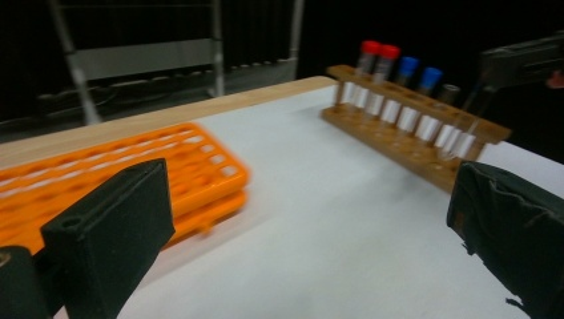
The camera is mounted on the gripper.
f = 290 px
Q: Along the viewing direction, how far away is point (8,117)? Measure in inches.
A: 60.4 in, roughly.
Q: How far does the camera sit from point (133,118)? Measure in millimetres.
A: I'd say 471 mm.
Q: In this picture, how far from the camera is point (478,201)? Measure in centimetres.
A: It's roughly 7.8 cm from the lens.
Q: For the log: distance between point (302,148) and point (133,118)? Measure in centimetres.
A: Close to 28.5 cm.
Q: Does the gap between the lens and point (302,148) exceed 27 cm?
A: yep
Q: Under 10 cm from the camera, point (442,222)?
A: nope
